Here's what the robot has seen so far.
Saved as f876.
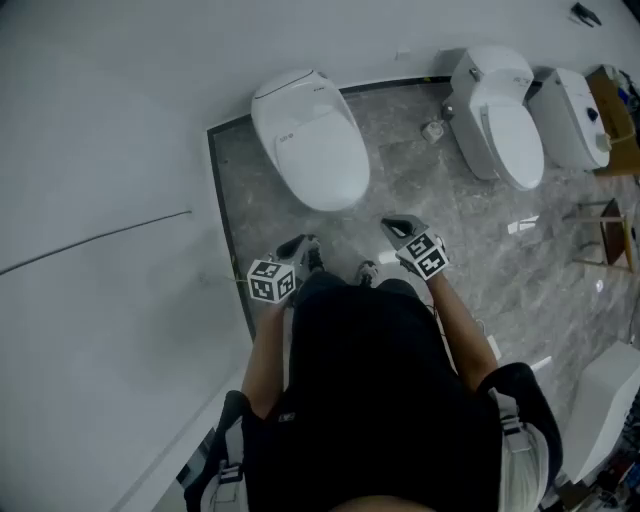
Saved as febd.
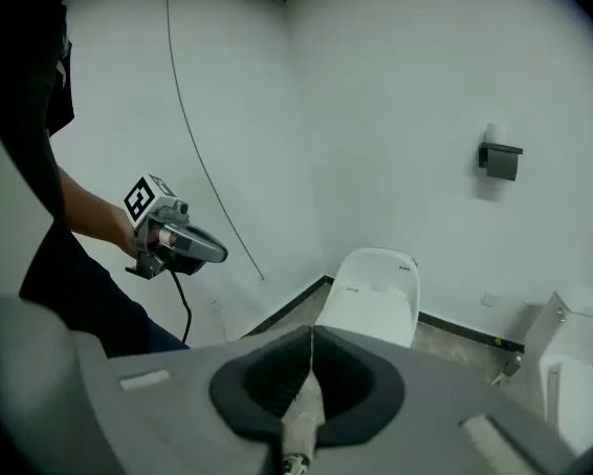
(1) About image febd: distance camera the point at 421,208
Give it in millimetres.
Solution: Roughly 693 millimeters.
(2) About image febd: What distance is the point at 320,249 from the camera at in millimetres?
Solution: About 1414 millimeters from the camera.
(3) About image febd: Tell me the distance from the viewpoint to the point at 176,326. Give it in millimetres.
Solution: Close to 706 millimeters.
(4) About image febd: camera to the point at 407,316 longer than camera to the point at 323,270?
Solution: no
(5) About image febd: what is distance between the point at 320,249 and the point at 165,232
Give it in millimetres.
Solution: Roughly 1279 millimeters in a straight line.
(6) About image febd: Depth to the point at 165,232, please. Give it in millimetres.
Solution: Close to 210 millimeters.
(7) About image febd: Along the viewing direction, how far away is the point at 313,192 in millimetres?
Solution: Estimated at 1237 millimeters.
